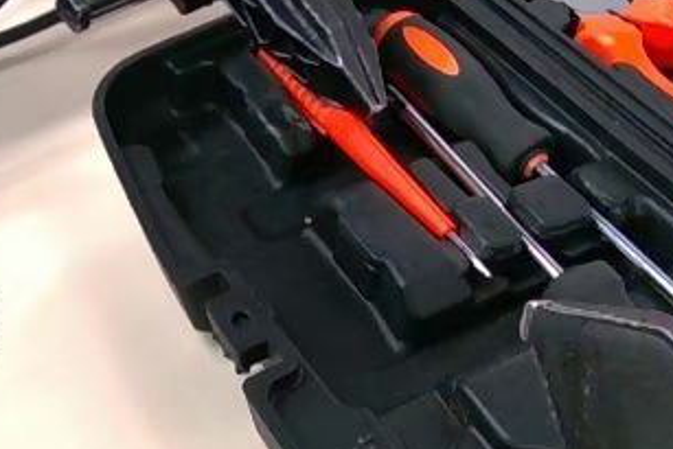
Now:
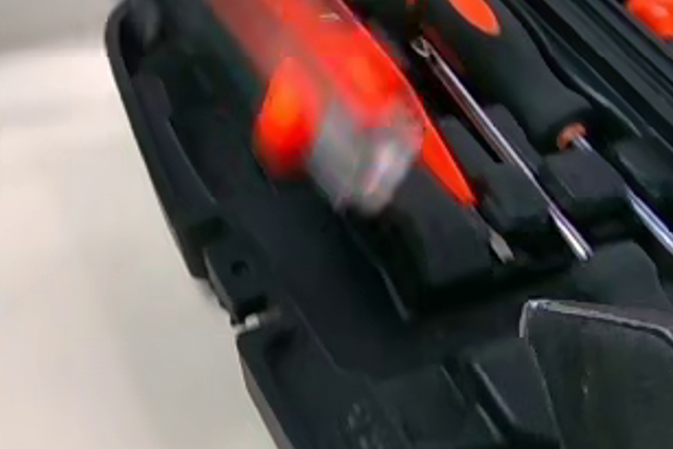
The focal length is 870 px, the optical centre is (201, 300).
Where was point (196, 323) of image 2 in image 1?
[201, 374]
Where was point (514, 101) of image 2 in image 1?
[479, 137]
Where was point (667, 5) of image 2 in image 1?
[613, 33]
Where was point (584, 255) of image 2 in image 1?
[557, 275]
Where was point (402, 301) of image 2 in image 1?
[393, 334]
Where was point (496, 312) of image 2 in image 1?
[482, 336]
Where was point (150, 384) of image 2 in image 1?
[165, 434]
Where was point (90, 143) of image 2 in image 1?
[87, 209]
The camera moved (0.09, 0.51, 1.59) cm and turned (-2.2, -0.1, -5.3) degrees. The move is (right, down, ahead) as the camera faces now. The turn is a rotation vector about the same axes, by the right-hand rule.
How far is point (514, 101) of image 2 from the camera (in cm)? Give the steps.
In image 1: (479, 137)
Lens distortion: small
Corrected for the turn = (479, 137) rotated by (2.2, 0.1, 5.3) degrees = (498, 129)
Shift in y = 129 - 101 = 28 px
Pixels from centre = 129 - 300 = -171 px
Depth = (focal length * move down - pixels from centre * move ahead) / shift = (870 * 0.51 - (-171) * 1.59) / 28 = (443.7 - (-271.89)) / 28 = 715.59 / 28 = 25.6 cm
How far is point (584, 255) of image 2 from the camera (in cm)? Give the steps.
In image 1: (557, 275)
Lens distortion: small
Corrected for the turn = (557, 275) rotated by (2.2, 0.1, 5.3) degrees = (562, 275)
Shift in x = 562 - 584 = -22 px
Pixels from centre = 562 - 201 = 361 px
Depth = (focal length * move right - pixels from centre * move ahead) / shift = (870 * 0.09 - 361 * 1.59) / (-22) = (78.3 - 573.99) / (-22) = -495.69 / (-22) = 22.5 cm
